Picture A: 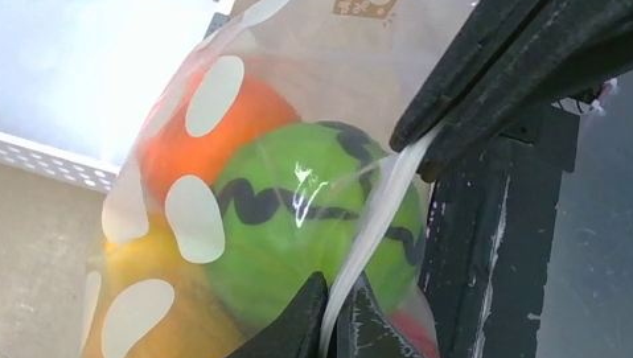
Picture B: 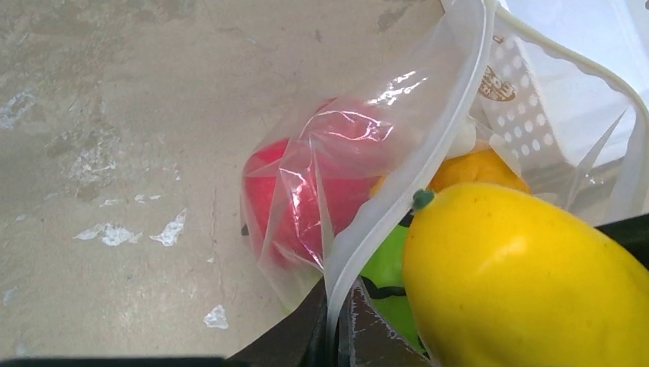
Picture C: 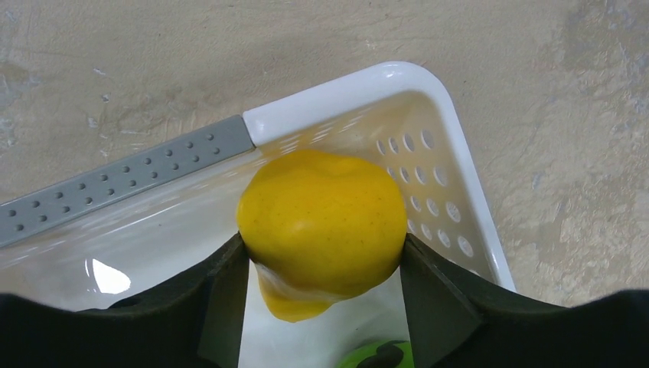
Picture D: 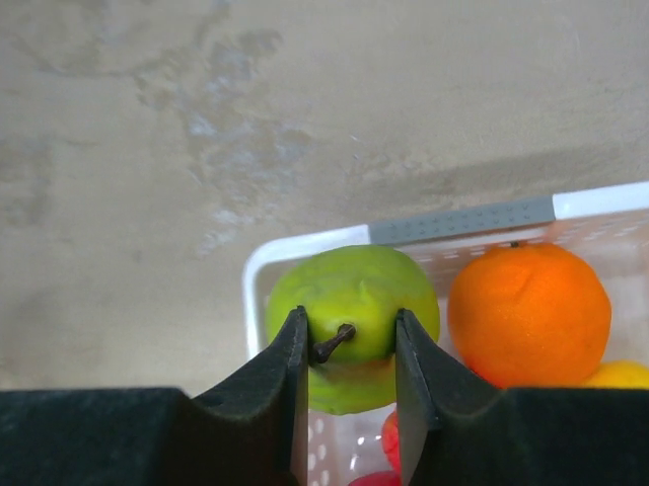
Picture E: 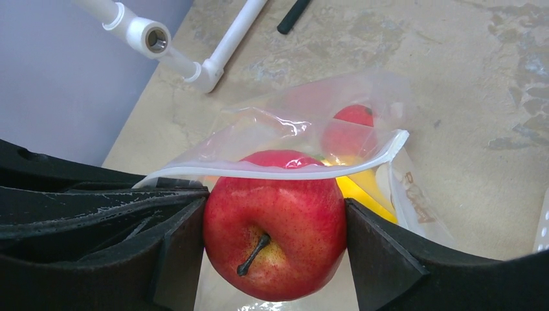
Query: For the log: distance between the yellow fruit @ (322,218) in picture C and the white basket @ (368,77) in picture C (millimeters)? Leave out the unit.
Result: 49
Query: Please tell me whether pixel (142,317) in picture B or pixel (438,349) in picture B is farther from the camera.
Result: pixel (142,317) in picture B
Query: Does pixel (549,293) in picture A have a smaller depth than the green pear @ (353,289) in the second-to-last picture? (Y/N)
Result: N.
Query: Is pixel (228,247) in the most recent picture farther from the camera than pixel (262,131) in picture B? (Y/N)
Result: N.
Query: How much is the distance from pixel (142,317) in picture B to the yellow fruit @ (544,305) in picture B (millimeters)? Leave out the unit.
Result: 284
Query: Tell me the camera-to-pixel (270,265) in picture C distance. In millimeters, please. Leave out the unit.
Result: 122
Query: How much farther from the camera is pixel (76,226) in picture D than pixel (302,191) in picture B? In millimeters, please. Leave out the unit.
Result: 171
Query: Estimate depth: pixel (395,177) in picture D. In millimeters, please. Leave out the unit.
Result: 285
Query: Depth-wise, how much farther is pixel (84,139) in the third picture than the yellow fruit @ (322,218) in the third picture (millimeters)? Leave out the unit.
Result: 50
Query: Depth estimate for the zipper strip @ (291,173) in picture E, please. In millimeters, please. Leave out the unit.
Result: 112
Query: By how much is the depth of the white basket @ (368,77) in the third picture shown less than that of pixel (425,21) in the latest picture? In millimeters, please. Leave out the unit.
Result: 243
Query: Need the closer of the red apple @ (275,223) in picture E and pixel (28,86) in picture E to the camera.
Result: red apple @ (275,223) in picture E
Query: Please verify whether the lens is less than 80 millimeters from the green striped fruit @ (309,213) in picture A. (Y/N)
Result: N.
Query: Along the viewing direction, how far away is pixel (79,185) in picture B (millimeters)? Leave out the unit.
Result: 315
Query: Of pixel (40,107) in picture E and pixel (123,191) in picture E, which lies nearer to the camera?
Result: pixel (123,191) in picture E
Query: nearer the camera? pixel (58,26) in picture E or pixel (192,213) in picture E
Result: pixel (192,213) in picture E
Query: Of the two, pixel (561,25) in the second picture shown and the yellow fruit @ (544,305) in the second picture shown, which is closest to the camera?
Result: yellow fruit @ (544,305) in the second picture shown
